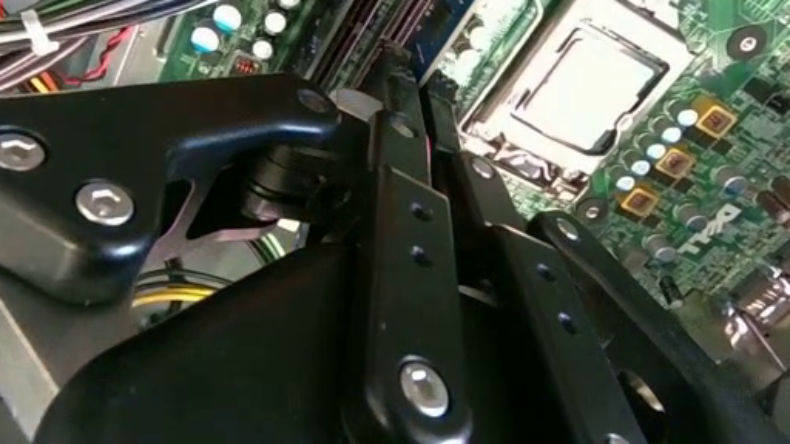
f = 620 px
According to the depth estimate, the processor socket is 18.4 cm from the camera.
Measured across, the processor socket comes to 5.5 cm.
